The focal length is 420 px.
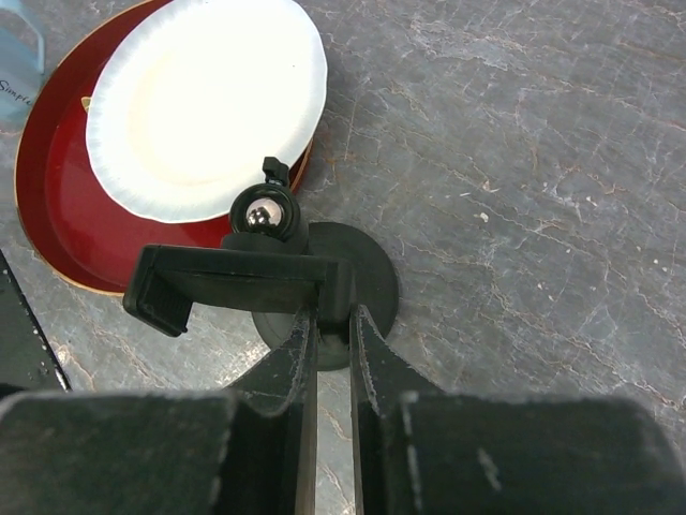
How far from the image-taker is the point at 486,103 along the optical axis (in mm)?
340

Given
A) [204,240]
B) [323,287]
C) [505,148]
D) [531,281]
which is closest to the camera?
[323,287]

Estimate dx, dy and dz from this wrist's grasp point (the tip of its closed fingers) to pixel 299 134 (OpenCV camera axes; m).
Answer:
(-0.028, -0.109, 0.149)

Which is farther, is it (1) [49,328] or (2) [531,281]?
(1) [49,328]

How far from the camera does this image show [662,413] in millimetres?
263

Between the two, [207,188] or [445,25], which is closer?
[207,188]

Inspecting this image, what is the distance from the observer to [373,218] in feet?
1.10

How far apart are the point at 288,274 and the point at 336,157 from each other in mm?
244

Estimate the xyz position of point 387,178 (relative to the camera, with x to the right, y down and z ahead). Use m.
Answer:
(0.038, -0.065, 0.342)

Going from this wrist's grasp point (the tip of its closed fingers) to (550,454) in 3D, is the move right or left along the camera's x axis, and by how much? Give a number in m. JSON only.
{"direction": "right", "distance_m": 0.018}

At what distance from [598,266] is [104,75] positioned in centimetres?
41.9

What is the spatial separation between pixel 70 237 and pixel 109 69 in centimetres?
15.8

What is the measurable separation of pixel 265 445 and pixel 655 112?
38.0cm

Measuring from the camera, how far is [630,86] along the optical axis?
1.042 ft

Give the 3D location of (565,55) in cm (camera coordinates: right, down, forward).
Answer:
(18.1, -16.4, 33.5)

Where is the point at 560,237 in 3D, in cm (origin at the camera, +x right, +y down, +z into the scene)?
(15.9, -1.5, 30.2)

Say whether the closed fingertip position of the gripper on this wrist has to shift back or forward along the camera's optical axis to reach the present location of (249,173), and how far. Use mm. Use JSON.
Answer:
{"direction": "forward", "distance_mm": 158}

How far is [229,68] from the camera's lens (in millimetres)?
359

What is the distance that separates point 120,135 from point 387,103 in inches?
8.83

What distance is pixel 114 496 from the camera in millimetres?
30

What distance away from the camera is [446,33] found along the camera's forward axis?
1.192ft

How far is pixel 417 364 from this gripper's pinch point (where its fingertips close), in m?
0.17

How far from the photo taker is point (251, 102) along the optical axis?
1.153 ft

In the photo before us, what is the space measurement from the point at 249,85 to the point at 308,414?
0.33 meters

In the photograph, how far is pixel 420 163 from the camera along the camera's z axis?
339 mm

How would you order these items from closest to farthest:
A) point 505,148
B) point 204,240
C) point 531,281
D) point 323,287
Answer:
point 323,287 → point 531,281 → point 505,148 → point 204,240
